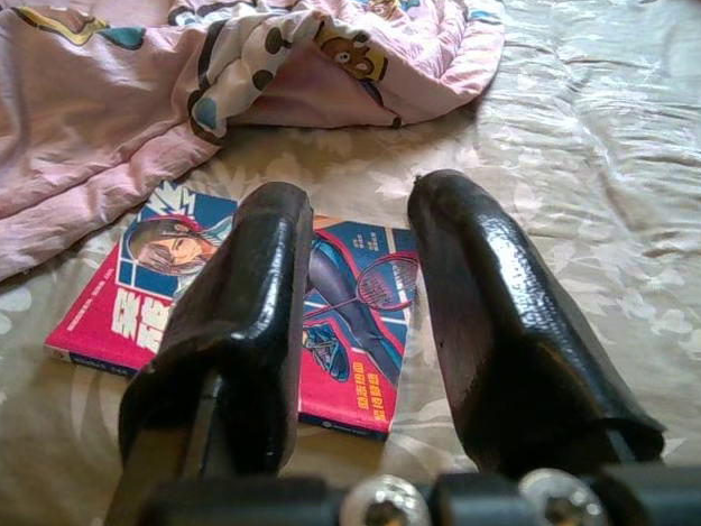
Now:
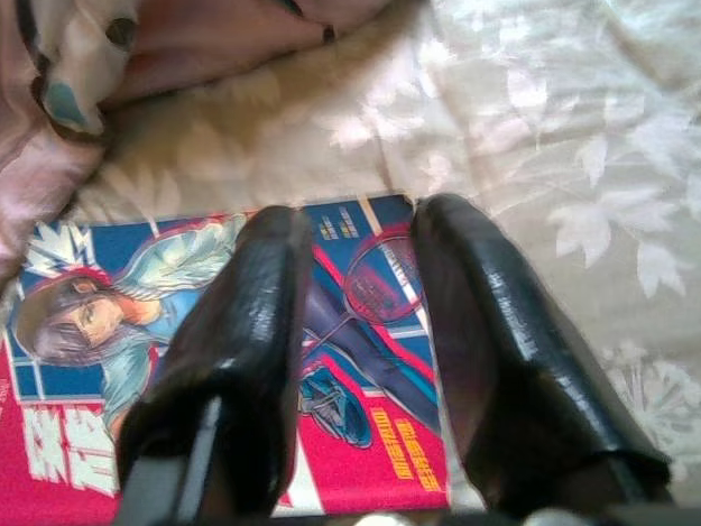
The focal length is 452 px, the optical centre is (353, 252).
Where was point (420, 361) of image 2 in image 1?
[395, 339]
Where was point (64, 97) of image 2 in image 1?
[209, 107]
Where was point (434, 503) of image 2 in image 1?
[378, 427]
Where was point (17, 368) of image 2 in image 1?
[122, 262]
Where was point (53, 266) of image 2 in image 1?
[164, 208]
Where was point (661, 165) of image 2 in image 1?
[610, 273]
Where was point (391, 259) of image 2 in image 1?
[396, 272]
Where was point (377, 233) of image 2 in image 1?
[391, 252]
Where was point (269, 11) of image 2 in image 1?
[361, 95]
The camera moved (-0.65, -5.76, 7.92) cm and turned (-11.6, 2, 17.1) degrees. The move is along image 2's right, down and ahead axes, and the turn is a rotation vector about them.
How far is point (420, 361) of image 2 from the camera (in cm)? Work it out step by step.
In image 1: (395, 339)
Lens distortion: small
With the camera's turn undone = (395, 339) rotated by (11.6, -2, -17.1) degrees = (389, 234)
Shift in y = 234 - 361 = -127 px
Pixels from centre = 234 - 252 = -18 px
Depth = (focal length * move down - pixels from centre * move ahead) / shift = (452 * (-5.76) - (-18) * 7.92) / (-127) = (-2603.52 - (-142.56)) / (-127) = -2460.96 / (-127) = 19.4 cm
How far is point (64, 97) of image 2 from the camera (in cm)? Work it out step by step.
In image 1: (209, 107)
Lens distortion: small
With the camera's turn undone = (209, 107) rotated by (11.6, -2, -17.1) degrees = (125, 54)
Shift in x = 125 - 64 = 61 px
Pixels from centre = 125 - 353 = -228 px
Depth = (focal length * move right - pixels from centre * move ahead) / shift = (452 * (-0.65) - (-228) * 7.92) / 61 = (-293.8 - (-1805.76)) / 61 = 1511.96 / 61 = 24.8 cm
